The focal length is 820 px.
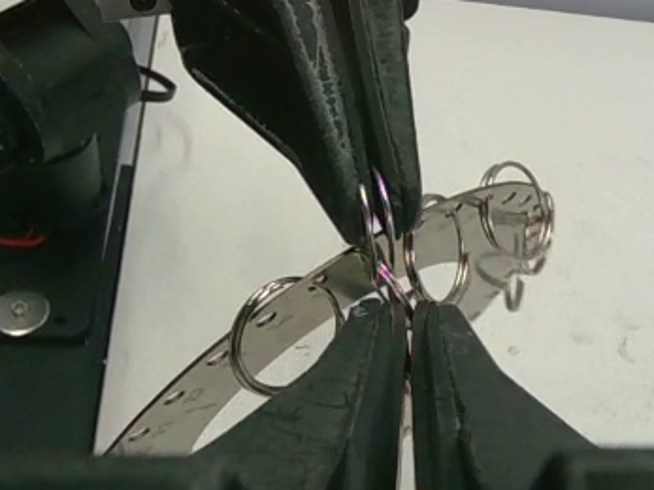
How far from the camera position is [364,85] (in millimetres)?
142

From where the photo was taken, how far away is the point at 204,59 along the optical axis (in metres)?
0.181

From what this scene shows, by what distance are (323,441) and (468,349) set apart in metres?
0.038

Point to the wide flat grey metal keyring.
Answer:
(187, 392)

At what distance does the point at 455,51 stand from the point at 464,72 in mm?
26

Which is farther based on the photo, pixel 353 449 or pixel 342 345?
pixel 342 345

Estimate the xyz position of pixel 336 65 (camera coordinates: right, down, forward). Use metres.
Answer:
(0.002, -0.031, 0.143)

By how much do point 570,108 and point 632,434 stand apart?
0.289 meters

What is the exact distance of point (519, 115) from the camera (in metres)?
0.642

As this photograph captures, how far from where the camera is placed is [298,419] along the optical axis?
9.2 cm

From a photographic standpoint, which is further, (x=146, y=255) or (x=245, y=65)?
(x=146, y=255)

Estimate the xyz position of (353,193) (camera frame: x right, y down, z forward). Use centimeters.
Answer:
(0.5, -0.9, 14.1)

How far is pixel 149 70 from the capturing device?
589 mm

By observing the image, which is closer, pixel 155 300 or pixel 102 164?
pixel 155 300

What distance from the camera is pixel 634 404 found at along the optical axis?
1.613 feet

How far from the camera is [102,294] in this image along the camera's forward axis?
19.37 inches

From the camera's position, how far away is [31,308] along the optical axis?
1.561 feet

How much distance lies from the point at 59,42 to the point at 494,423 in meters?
0.376
